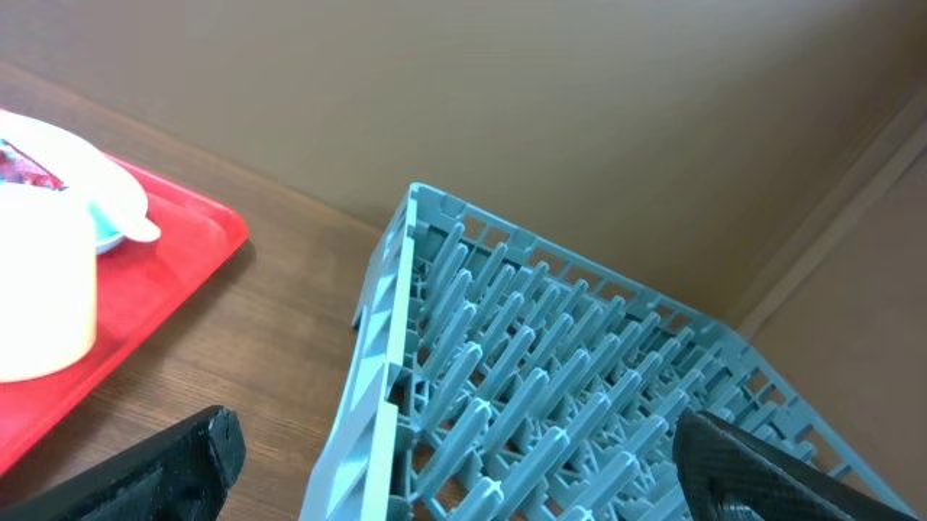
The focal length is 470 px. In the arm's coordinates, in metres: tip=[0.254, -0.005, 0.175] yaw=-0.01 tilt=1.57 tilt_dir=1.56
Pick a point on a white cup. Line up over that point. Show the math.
White cup: pixel (35, 313)
Where the gripper would land: below the picture
Gap right in the picture ≈ -0.167 m
Gap up in the picture ≈ 0.128 m
Picture right, in the arm's axes = (cos(yaw), sin(yaw)) = (cos(-0.01), sin(-0.01)) = (1.000, -0.010)
Picture up, in the arm's axes = (-sin(yaw), cos(yaw)) = (0.010, 1.000)
Move = gap right × picture right + gap up × picture up = -0.167 × (1.000, -0.010) + 0.128 × (0.010, 1.000) = (-0.166, 0.130) m
Goal = tip + move = (0.254, -0.005) + (-0.166, 0.130) = (0.088, 0.125) m
Distance to move = √((-0.166)² + 0.130²) = 0.211 m
Lined up already (within 0.02 m)? 0.211 ≥ 0.02, so no
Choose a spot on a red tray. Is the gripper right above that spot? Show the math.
Red tray: pixel (160, 275)
Where the gripper would land: below the picture
Gap right in the picture ≈ -0.165 m
Gap up in the picture ≈ 0.247 m
Picture right, in the arm's axes = (cos(yaw), sin(yaw)) = (cos(-0.01), sin(-0.01)) = (1.000, -0.010)
Picture up, in the arm's axes = (-sin(yaw), cos(yaw)) = (0.010, 1.000)
Move = gap right × picture right + gap up × picture up = -0.165 × (1.000, -0.010) + 0.247 × (0.010, 1.000) = (-0.163, 0.249) m
Goal = tip + move = (0.254, -0.005) + (-0.163, 0.249) = (0.091, 0.244) m
Distance to move = √((-0.163)² + 0.249²) = 0.298 m
Lined up (within 0.02 m)? 0.298 ≥ 0.02, so no
